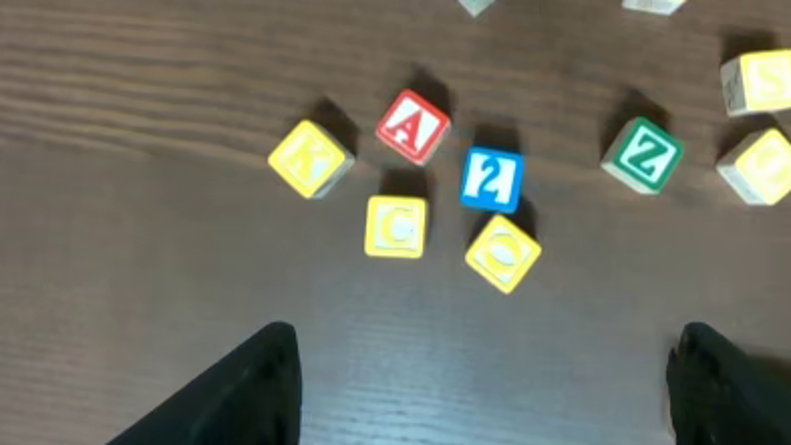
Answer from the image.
left or right: which way does the green-edged cube at x=643, y=158 go to reach the yellow-faced cube at x=504, y=250?
a: left
b: right
=> a
width of the green-edged cube at x=643, y=158 less than 7.5 cm?
a: No
b: Yes
=> b
So the gripper opens to 2 cm. Is the yellow-faced cube at x=504, y=250 too wide for it?
a: Yes
b: No
=> a
quick one: in the image, would the green-edged cube at x=643, y=158 go down or up to get to the yellow-faced cube at x=504, y=250?
a: up
b: down
=> b
